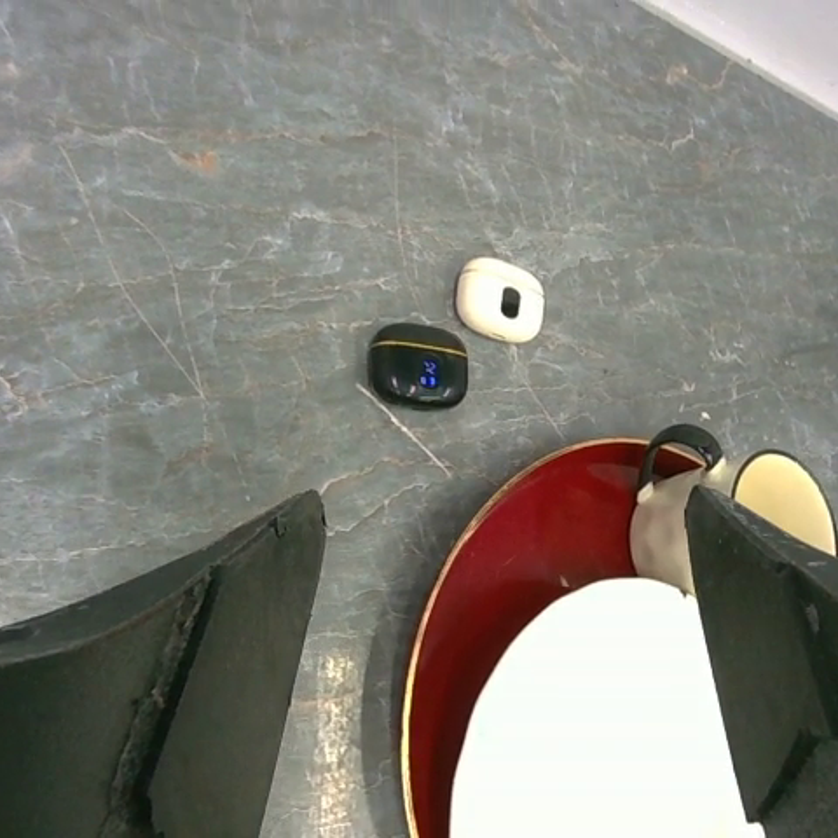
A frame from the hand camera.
(1) From this photo, how wide is the black case at x=418, y=365? I need it in centimeters.
Solution: 5.2
(2) Work out how far the white case at x=501, y=299 is from the camera's viewpoint. I need it in centimeters.
Solution: 38.4
(3) From where this photo was taken, how far away is the black case at x=418, y=365? I need it in centimeters.
Solution: 34.7
